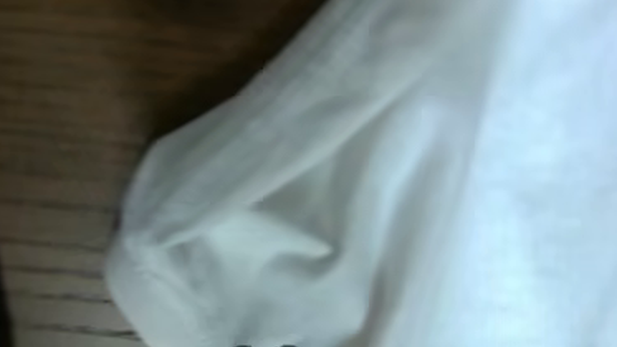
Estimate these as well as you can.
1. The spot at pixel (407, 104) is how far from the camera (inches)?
Around 6.3 in.
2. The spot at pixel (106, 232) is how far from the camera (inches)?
Around 6.4 in.
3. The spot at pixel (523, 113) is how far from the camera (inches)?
Around 6.8 in.
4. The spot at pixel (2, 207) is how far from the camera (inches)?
Around 6.2 in.
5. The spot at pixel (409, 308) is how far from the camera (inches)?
Around 6.9 in.
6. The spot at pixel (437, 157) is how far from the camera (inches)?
Around 6.5 in.
